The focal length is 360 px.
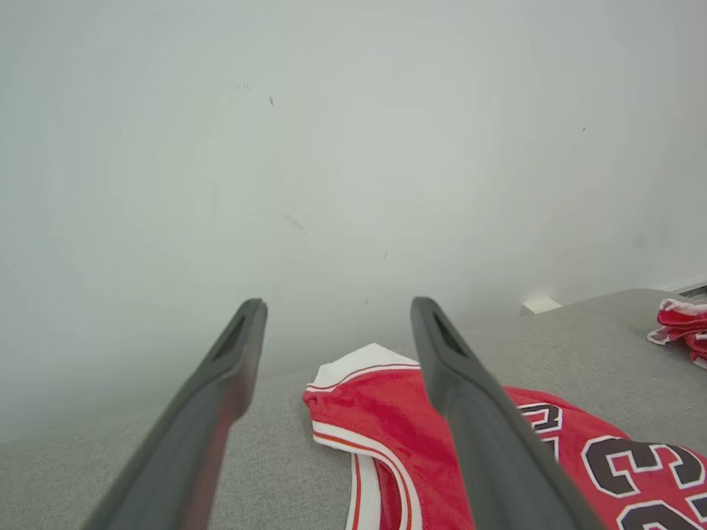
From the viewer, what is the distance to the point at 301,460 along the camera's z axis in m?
0.282

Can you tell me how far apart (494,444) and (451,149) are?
55.7cm

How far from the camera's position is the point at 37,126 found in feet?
1.128

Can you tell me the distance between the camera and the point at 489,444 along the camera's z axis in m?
0.067

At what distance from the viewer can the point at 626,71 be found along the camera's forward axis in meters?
0.632

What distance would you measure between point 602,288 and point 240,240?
0.931m

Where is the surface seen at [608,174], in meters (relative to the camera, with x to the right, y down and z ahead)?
(0.511, -0.182, 0.744)

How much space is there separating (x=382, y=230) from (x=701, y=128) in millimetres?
793

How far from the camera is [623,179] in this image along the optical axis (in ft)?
2.534

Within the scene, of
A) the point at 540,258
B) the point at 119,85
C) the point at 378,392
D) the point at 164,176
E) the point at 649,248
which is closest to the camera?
the point at 378,392

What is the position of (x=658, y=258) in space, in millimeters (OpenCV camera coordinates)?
(828, -17, 1015)

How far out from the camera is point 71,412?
0.516 meters

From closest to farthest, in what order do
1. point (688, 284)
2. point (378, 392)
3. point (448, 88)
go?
point (378, 392), point (448, 88), point (688, 284)

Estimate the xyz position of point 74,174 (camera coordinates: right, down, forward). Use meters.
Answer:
(-0.314, -0.102, 0.377)

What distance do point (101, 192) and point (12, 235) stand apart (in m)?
0.112

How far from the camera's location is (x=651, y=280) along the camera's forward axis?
106.6 centimetres

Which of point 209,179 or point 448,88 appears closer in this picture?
point 209,179

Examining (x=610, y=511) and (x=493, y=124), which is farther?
(x=493, y=124)

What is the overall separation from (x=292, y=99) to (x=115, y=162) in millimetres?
220

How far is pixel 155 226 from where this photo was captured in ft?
1.441

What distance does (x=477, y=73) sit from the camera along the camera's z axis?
0.522 m

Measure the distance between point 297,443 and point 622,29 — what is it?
77.9cm

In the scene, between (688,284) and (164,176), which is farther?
(688,284)
